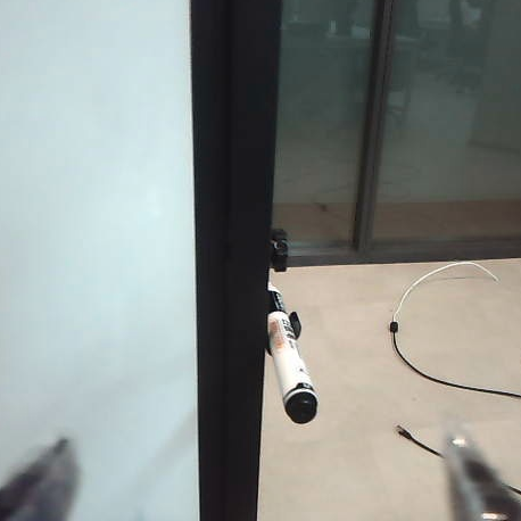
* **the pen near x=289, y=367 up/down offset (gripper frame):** down by 3.9 inches
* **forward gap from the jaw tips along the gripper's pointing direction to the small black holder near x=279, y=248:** 6.5 inches
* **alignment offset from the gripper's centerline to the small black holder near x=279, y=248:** left by 0.4 inches, then down by 2.3 inches
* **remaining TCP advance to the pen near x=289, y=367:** 4.7 inches
